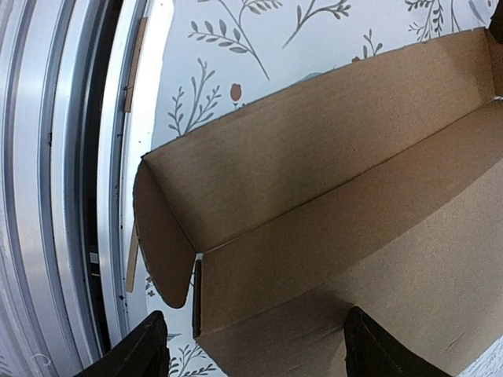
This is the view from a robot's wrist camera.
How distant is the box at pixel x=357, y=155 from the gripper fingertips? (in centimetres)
about 9.9 centimetres
